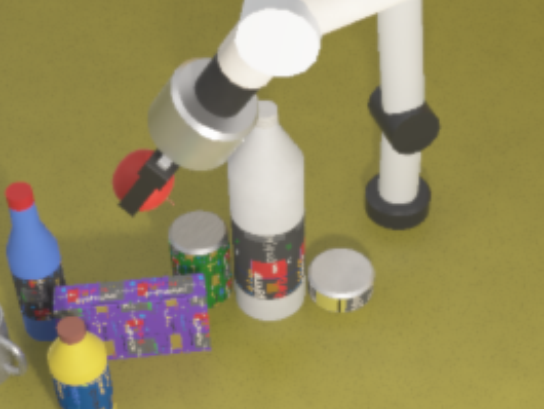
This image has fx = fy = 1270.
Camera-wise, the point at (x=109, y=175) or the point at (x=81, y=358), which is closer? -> point at (x=81, y=358)
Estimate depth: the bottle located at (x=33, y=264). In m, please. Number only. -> 1.48
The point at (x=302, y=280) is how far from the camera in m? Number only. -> 1.58
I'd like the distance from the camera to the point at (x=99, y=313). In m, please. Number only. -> 1.49
